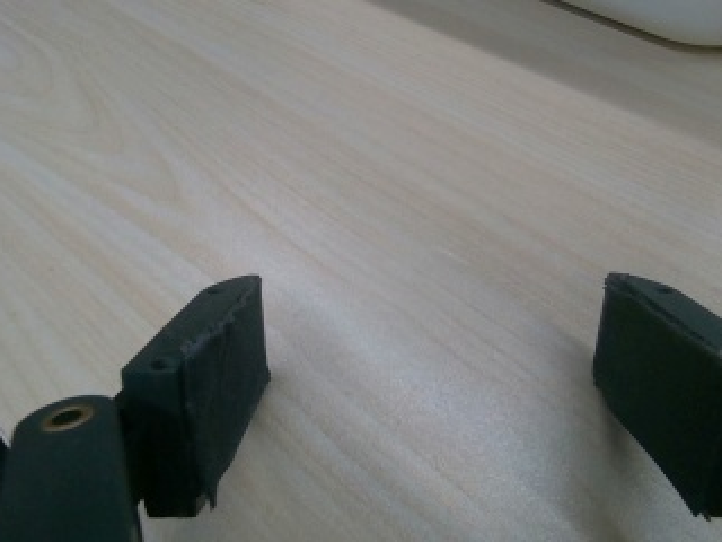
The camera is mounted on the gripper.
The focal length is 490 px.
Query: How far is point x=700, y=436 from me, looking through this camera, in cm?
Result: 6.2 cm
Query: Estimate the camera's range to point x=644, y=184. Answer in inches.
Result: 5.2 in
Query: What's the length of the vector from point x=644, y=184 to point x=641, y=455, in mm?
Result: 76 mm
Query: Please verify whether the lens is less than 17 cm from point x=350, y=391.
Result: yes
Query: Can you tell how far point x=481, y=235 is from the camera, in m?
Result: 0.125 m
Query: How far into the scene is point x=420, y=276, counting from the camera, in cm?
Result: 11.9 cm
